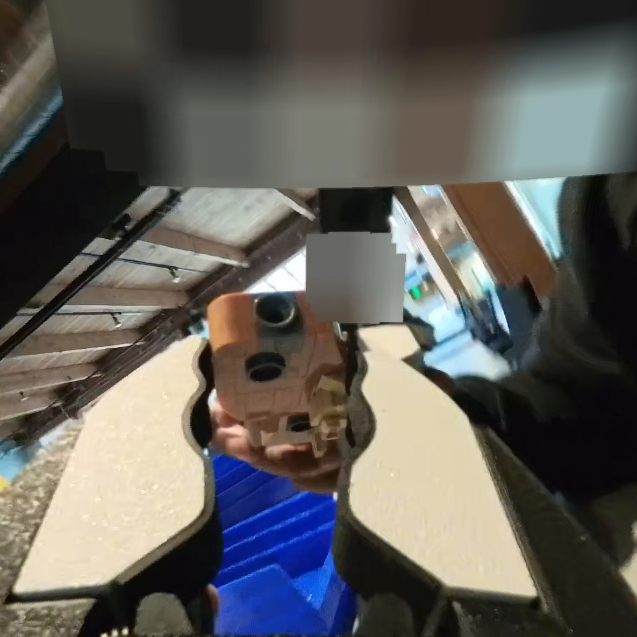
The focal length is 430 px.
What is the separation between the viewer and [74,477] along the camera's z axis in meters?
0.071

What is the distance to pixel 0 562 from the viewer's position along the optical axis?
5.5 centimetres

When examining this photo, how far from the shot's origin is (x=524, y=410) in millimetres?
375

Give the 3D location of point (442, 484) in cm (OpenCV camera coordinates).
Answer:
(2.1, 3.1, 7.6)

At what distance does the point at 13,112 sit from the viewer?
6.252 feet

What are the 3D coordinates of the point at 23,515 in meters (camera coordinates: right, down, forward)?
(-0.049, 0.033, 0.062)

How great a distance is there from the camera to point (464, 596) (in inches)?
2.27

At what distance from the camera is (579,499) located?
425mm

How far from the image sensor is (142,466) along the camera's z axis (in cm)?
7.4

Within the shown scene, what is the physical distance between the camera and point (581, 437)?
37.6cm

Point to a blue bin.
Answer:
[266,559]
